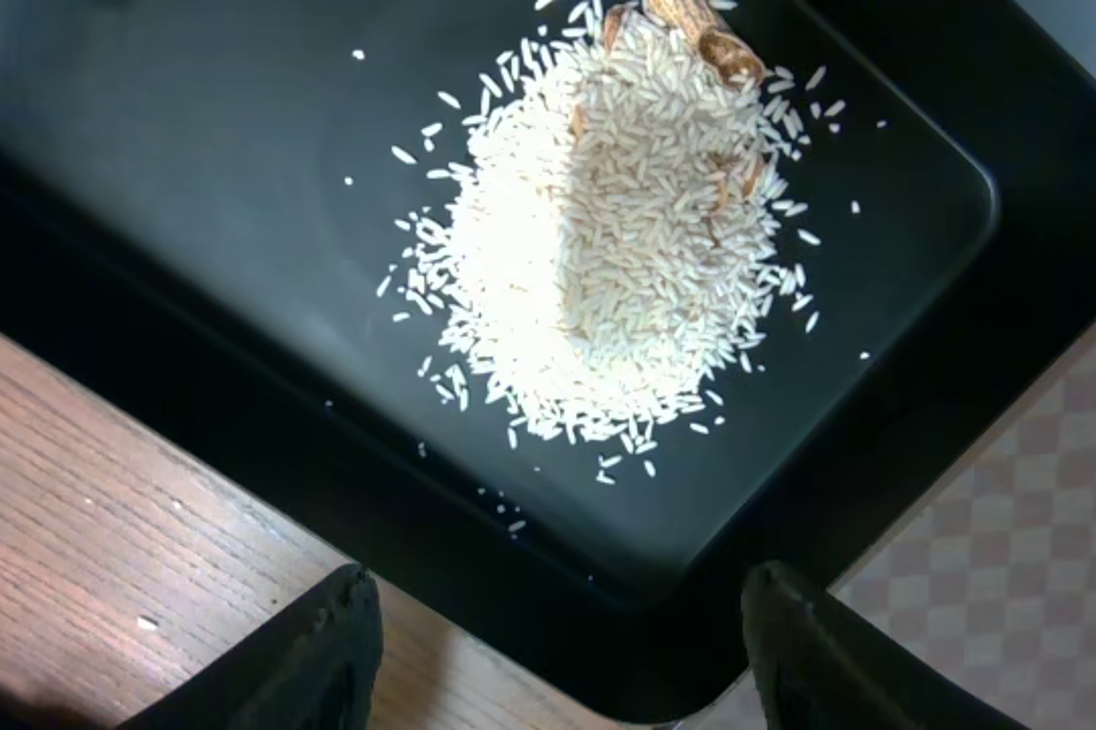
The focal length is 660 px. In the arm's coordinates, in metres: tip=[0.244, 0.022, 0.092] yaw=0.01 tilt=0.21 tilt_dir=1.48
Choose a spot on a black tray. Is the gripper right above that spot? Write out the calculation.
Black tray: at (167, 244)
Spot straight below the gripper: (546, 397)
Error right in the picture: about -0.107 m
Error up in the picture: about 0.043 m
Picture right, in the arm's axes = (cos(yaw), sin(yaw)) = (cos(0.01), sin(0.01)) = (1.000, 0.010)
Picture up, in the arm's axes = (-sin(yaw), cos(yaw)) = (-0.010, 1.000)
Move = error right * picture right + error up * picture up = -0.107 * (1.000, 0.010) + 0.043 * (-0.010, 1.000) = (-0.107, 0.042) m
New position = tip + move = (0.244, 0.022) + (-0.107, 0.042) = (0.137, 0.064) m
Length of the move = sqrt((-0.107)^2 + 0.042^2) = 0.115 m
Lined up (within 0.02 m)? 0.115 >= 0.02, so no
